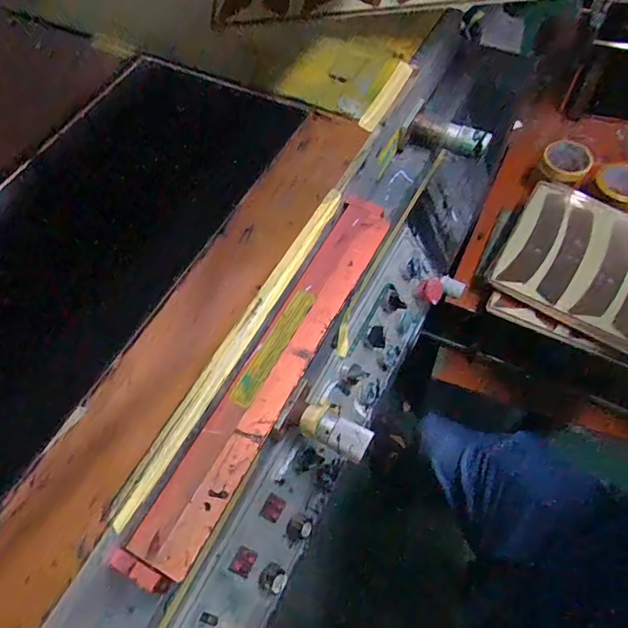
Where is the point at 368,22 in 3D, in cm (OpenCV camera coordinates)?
(6.6, -35.8, 59.1)

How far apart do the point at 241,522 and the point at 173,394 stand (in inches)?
7.20

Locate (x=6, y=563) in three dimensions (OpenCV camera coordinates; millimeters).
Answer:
(-223, 181, 349)

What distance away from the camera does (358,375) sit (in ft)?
1.932

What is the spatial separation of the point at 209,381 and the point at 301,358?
0.275 feet

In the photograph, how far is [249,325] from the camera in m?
0.435

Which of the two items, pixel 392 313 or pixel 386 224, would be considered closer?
pixel 386 224

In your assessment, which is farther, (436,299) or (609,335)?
(609,335)

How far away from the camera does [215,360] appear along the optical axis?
1.371 feet

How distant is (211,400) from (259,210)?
20.3 cm

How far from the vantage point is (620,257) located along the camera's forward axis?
0.795 m

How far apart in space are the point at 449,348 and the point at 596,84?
0.580 metres

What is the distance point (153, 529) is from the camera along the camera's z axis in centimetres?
36.3

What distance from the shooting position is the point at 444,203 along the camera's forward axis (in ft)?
2.364

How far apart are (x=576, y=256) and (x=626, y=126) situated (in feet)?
1.317

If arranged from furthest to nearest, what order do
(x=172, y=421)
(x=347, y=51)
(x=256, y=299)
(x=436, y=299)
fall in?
(x=436, y=299)
(x=347, y=51)
(x=256, y=299)
(x=172, y=421)

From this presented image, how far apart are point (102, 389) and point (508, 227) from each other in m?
0.823

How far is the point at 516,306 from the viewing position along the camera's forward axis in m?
0.791

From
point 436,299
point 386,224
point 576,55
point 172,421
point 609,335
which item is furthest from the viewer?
point 576,55

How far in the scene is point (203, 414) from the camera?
1.298 ft

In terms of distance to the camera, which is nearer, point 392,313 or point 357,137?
point 357,137

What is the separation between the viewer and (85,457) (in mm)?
384

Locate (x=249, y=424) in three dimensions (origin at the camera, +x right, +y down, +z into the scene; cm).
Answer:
(-5.4, 9.3, 40.4)
